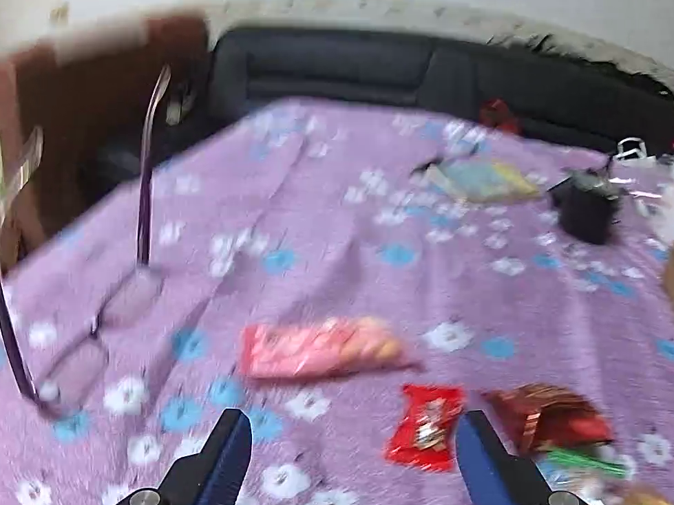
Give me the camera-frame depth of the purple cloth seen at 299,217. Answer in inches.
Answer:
Maybe 13.5 inches.
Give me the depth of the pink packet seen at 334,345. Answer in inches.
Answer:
Maybe 8.7 inches.
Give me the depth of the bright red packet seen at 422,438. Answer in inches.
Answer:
Maybe 7.3 inches.
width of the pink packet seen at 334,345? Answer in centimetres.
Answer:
It's about 2.9 centimetres across.
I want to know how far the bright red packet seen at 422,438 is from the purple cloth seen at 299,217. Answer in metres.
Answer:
About 0.221 metres, straight-line.
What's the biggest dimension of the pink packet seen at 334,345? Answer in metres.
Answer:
Roughly 0.086 metres at its longest.
